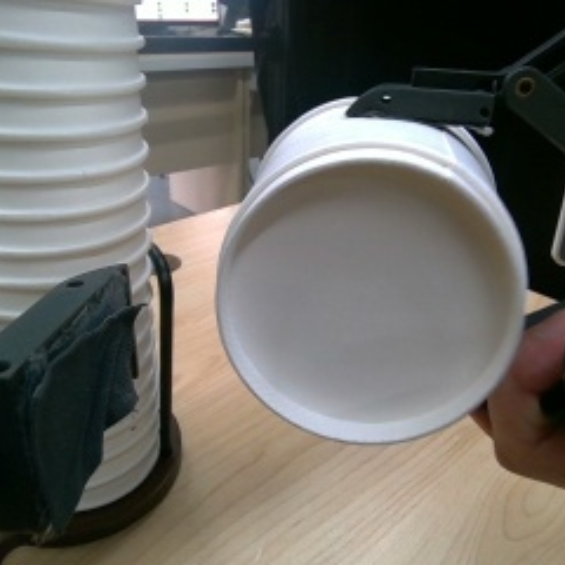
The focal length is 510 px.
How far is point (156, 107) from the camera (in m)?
1.723
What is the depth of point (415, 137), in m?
0.110
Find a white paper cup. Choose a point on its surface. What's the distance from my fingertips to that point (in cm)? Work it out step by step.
Where the fingertips would meet: at (341, 316), depth ≈ 11.4 cm
White paper cup: at (370, 288), depth ≈ 10.7 cm
Ahead = object depth - fingertip depth = 10.7 - 11.4 = -0.7 cm
Right of the fingertips ≈ 0.6 cm
Down from the fingertips ≈ -0.6 cm
Total distance = √(ahead² + right² + down²) = √((-0.7)² + 0.6² + (-0.6)²) = 1.1 cm
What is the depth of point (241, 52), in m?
1.644
